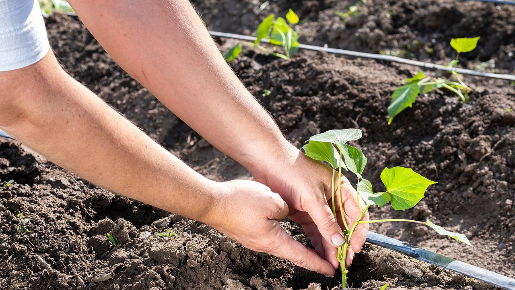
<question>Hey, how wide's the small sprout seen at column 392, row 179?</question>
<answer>Around 18.5 centimetres.</answer>
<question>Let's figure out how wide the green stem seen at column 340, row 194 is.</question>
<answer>Around 0.4 centimetres.</answer>
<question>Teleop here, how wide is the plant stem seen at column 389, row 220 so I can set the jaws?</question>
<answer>Around 0.3 centimetres.</answer>
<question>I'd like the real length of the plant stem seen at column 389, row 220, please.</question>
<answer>Around 7.6 centimetres.</answer>
